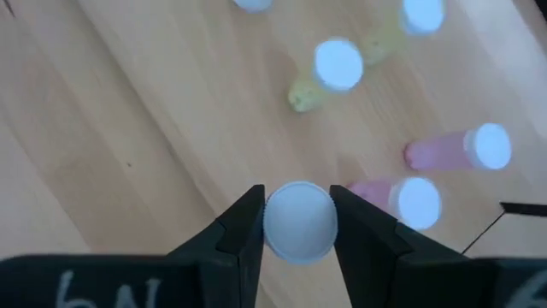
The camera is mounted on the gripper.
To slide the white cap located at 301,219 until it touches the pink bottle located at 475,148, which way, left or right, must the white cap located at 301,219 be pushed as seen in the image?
right
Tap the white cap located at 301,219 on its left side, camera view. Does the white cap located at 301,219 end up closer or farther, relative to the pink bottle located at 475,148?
closer
